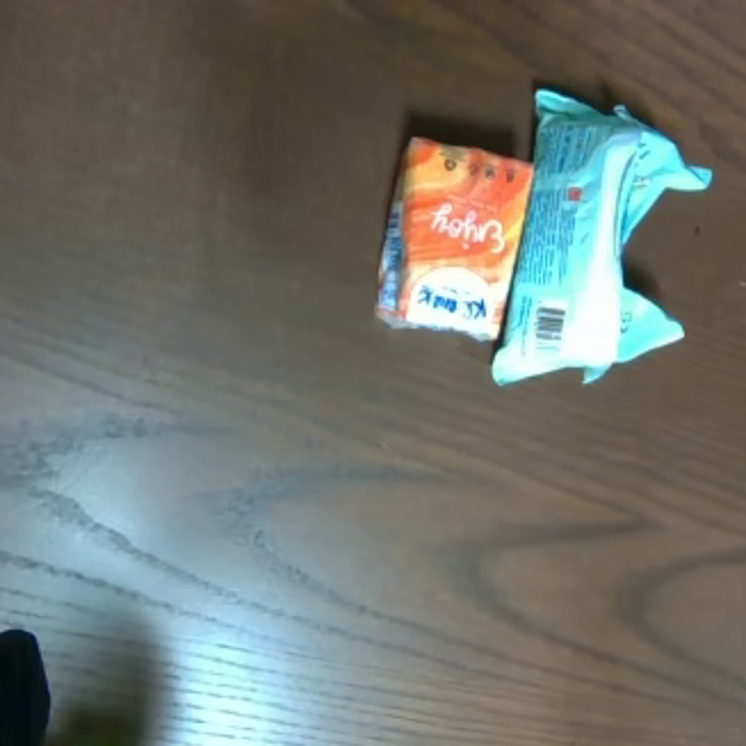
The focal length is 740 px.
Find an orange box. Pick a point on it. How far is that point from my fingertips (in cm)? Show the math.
Where the fingertips would meet: at (390, 674), depth ≈ 9.5 cm
Orange box: at (461, 201), depth ≈ 29.7 cm
Forward = object depth − fingertip depth = 29.7 − 9.5 = 20.2 cm
Right of the fingertips ≈ 2.7 cm
Down from the fingertips ≈ -11.8 cm
Distance = √(forward² + right² + down²) = √(20.2² + 2.7² + (-11.8)²) = 23.5 cm
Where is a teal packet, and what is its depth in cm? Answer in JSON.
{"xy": [582, 322], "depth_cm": 31.3}
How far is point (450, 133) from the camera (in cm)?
32.5
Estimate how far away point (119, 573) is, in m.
0.33
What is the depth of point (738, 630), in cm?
40.3
